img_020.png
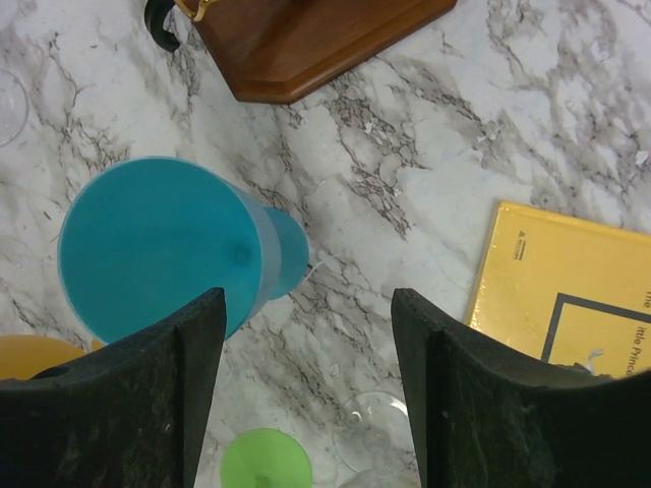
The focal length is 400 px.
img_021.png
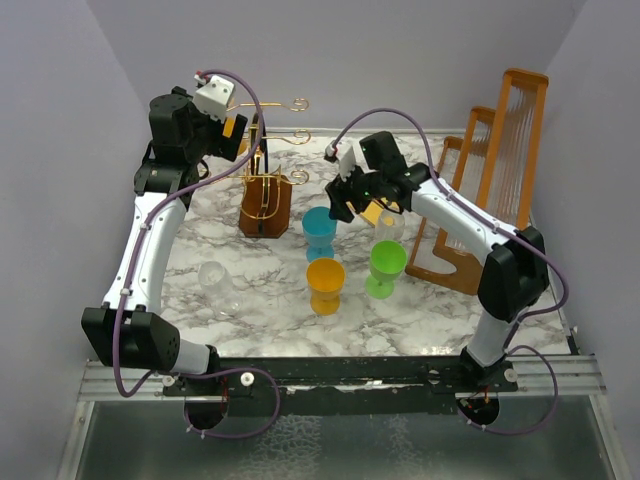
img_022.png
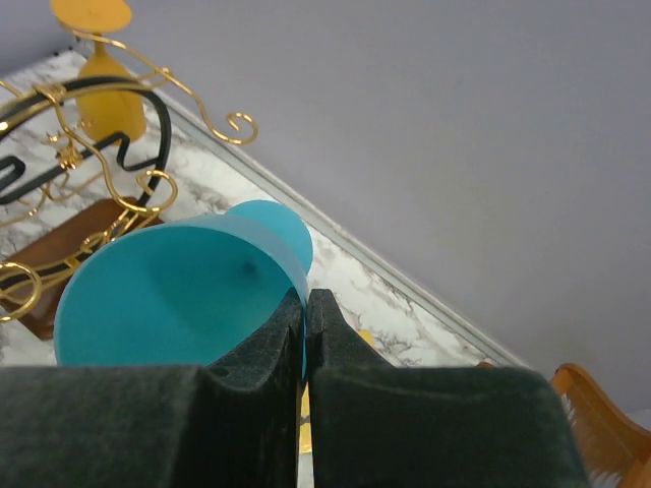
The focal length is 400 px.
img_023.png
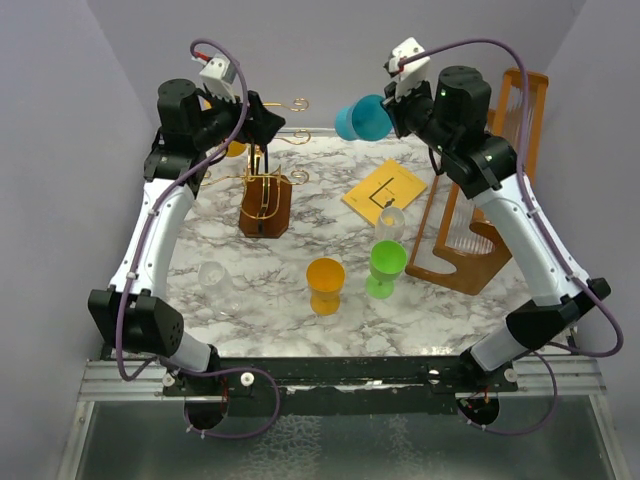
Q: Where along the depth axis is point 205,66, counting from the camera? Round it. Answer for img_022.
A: 25 in
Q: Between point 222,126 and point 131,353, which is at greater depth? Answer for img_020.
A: point 222,126
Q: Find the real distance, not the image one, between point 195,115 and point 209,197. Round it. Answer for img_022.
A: 7 in
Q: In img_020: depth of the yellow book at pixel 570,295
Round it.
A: 11 in
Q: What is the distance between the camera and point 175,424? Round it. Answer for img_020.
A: 4 in
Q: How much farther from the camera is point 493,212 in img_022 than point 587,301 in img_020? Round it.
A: 10 in
